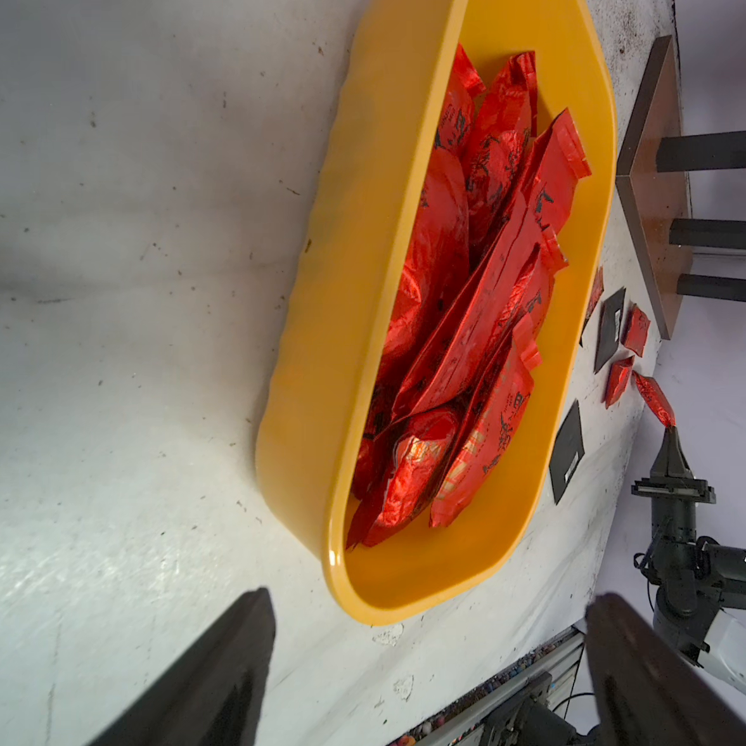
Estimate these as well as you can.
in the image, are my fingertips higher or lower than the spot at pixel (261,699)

Higher

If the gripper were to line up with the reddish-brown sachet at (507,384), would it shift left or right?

Right

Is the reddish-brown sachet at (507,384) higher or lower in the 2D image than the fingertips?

Higher

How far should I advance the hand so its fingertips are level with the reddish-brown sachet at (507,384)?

14 centimetres

